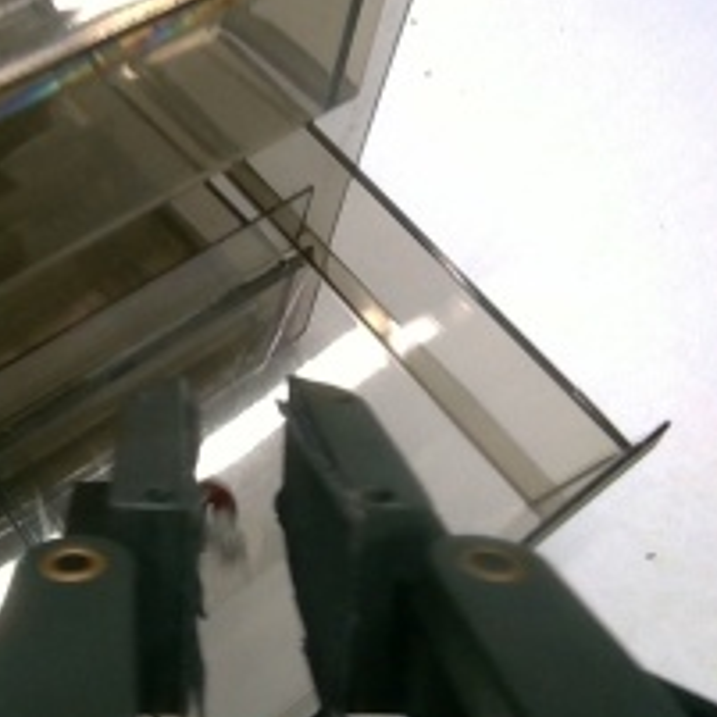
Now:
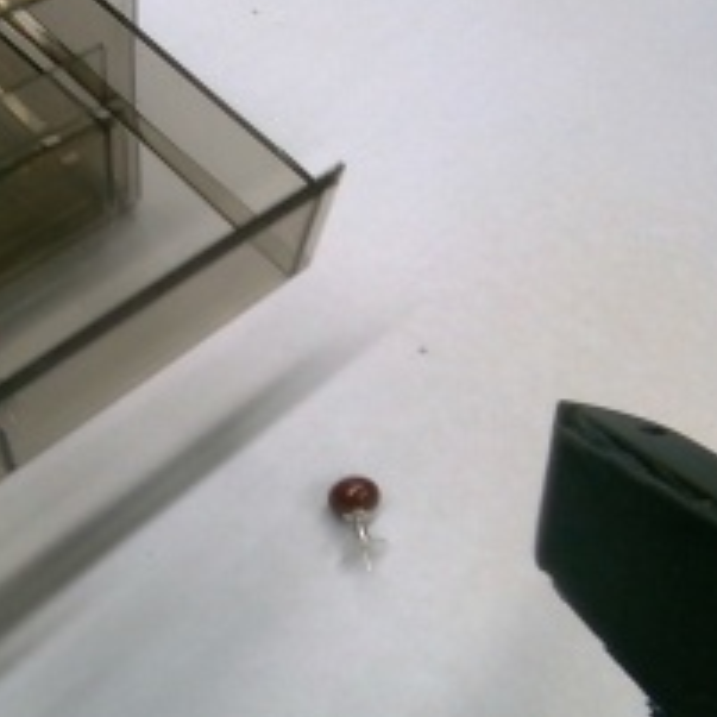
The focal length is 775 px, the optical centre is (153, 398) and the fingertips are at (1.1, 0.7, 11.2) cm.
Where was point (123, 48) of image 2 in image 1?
[334, 187]
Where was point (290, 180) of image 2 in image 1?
[600, 443]
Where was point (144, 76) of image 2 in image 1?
[352, 218]
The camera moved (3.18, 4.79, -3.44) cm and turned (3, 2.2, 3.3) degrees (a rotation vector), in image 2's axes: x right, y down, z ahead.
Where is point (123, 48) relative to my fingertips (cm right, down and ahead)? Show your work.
Match in image 1: (334, 187)
Lens distortion: small
Without the rotation = (334, 187) rotated by (-3, -2.2, -3.3) degrees = (290, 223)
Parallax in y = 223 - 48 = 175 px
Pixels from centre = 223 - 398 = -175 px
Depth = (focal length * move down - pixels from centre * move ahead) / parallax = (775 * 4.79 - (-175) * (-3.44)) / 175 = (3712.25 - 602) / 175 = 3110.25 / 175 = 17.8 cm
Right of the camera = (x - centre x) * depth / focal length = (123 - 153) * 17.8 / 775 = -0.7 cm
Down from the camera = (y - centre y) * depth / focal length = (48 - 398) * 17.8 / 775 = -8.0 cm
Offset = (right, down, depth) - fingertips = (-0.7, -8.0, 17.8) - (1.1, 0.7, 11.2) = (-1.8, -8.7, 6.6) cm
If I closed now, would that point be between the fingertips? no
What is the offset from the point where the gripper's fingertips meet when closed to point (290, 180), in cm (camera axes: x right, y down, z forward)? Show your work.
Match in image 1: (600, 443)
Lens distortion: small
Without the rotation = (600, 443) rotated by (-3, -2.2, -3.3) degrees = (566, 458)
Parallax in y = 458 - 180 = 278 px
Pixels from centre = 458 - 398 = 60 px
Depth = (focal length * move down - pixels from centre * move ahead) / parallax = (775 * 4.79 - 60 * (-3.44)) / 278 = (3712.25 - (-206.4)) / 278 = 3918.65 / 278 = 14.1 cm
Right of the camera = (x - centre x) * depth / focal length = (290 - 153) * 14.1 / 775 = 2.5 cm
Down from the camera = (y - centre y) * depth / focal length = (180 - 398) * 14.1 / 775 = -4.0 cm
Offset = (right, down, depth) - fingertips = (2.5, -4.0, 14.1) - (1.1, 0.7, 11.2) = (1.4, -4.7, 2.9) cm
If I closed now, would that point be between the fingertips? no
